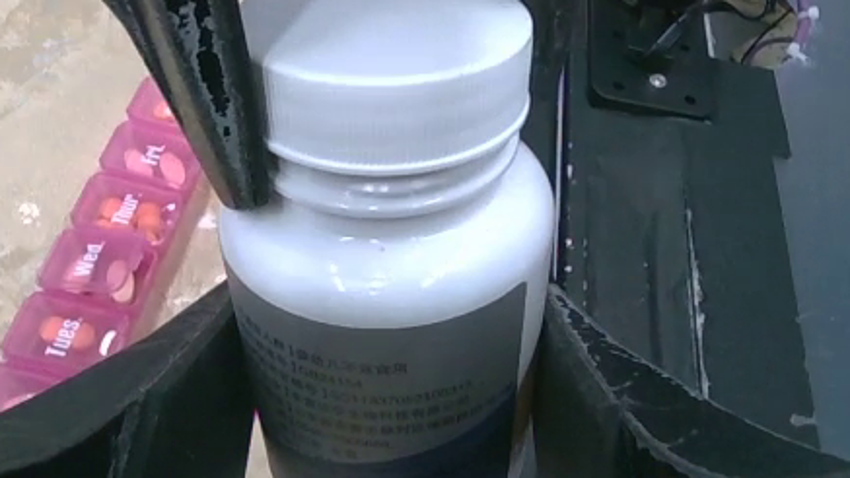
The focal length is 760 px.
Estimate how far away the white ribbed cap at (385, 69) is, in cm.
9.0
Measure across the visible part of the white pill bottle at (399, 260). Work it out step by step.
Real size ≈ 4.6 cm
Edges: (222, 241), (547, 276)
Apparent size = sqrt((547 - 222)^2 + (276 - 241)^2) = 327 px
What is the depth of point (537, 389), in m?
0.126
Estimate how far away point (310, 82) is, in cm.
8.4
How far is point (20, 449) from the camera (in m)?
0.069
